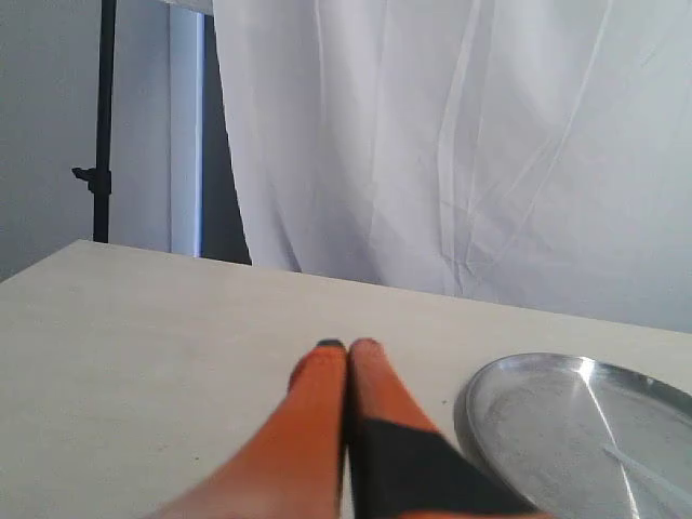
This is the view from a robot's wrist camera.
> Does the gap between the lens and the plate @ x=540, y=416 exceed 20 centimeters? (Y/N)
Y.
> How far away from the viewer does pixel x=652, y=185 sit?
Estimated at 70.0 centimeters.
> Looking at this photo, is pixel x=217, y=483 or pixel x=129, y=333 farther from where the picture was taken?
It would be pixel x=129, y=333.
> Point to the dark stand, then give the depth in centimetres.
x=105, y=120, 72.7 centimeters
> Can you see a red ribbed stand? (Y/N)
N.
